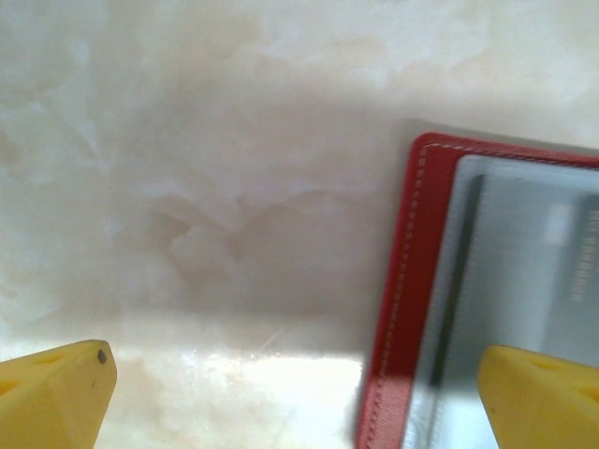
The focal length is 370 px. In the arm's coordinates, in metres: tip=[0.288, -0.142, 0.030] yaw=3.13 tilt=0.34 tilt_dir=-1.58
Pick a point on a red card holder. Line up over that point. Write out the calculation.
Red card holder: pixel (435, 153)
Where the gripper would land: (296, 330)
Error right in the picture: about 0.039 m
Error up in the picture: about 0.053 m
Picture right, in the arm's axes = (cos(yaw), sin(yaw)) = (cos(3.13), sin(3.13)) = (-1.000, 0.012)
Picture up, in the arm's axes = (-sin(yaw), cos(yaw)) = (-0.012, -1.000)
Move = error right * picture right + error up * picture up = 0.039 * (-1.000, 0.012) + 0.053 * (-0.012, -1.000) = (-0.040, -0.053) m
Target = tip + move = (0.288, -0.142) + (-0.040, -0.053) = (0.248, -0.195) m
Distance to move = sqrt((-0.040)^2 + (-0.053)^2) = 0.066 m
Lined up before the move (within 0.02 m)? 0.066 >= 0.02, so no
